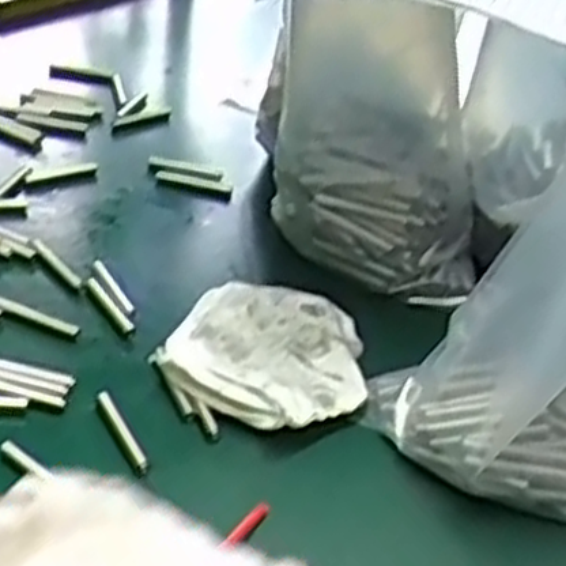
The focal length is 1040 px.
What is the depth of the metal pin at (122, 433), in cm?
53.2
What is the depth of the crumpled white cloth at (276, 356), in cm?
58.1
